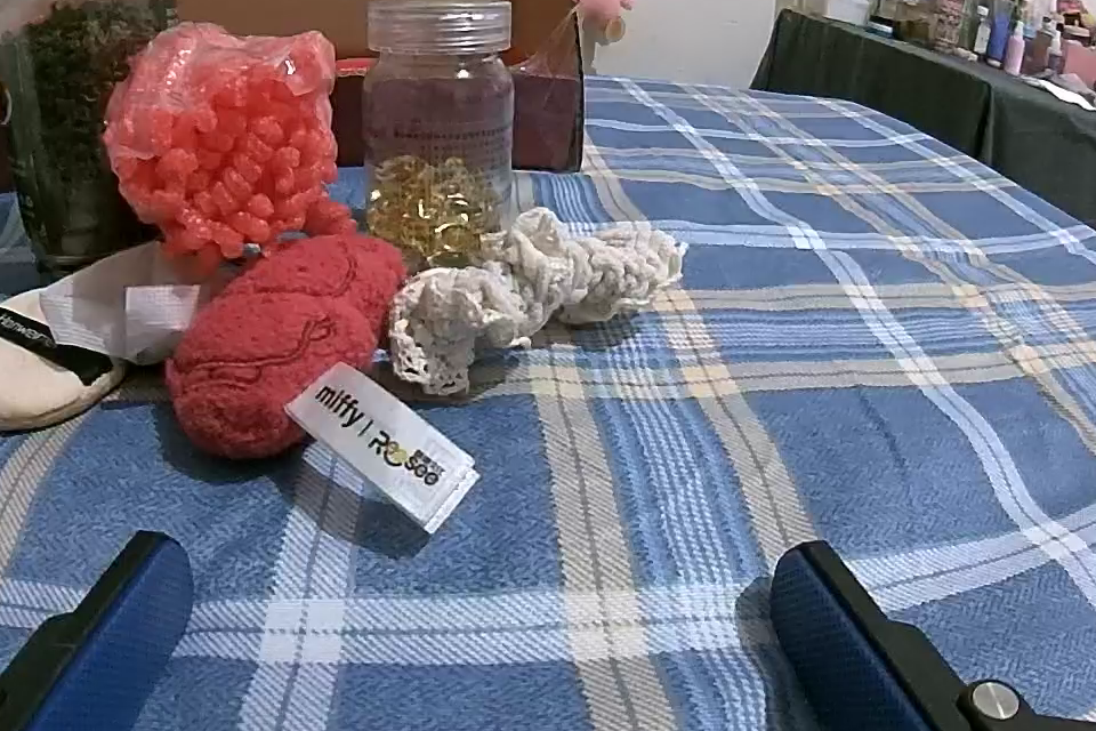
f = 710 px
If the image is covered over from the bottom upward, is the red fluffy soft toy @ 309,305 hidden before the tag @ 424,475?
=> no
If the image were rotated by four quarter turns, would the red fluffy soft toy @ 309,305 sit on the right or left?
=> left
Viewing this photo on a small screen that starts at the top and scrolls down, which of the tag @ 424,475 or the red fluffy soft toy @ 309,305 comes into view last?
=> the tag
